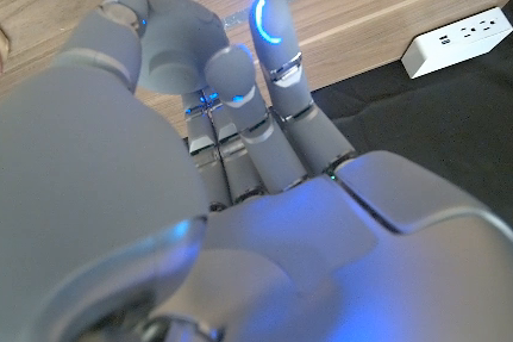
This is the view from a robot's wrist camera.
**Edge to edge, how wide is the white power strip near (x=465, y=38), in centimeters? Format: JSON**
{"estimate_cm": 6.7}

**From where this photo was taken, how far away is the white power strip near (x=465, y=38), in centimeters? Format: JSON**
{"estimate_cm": 44.1}

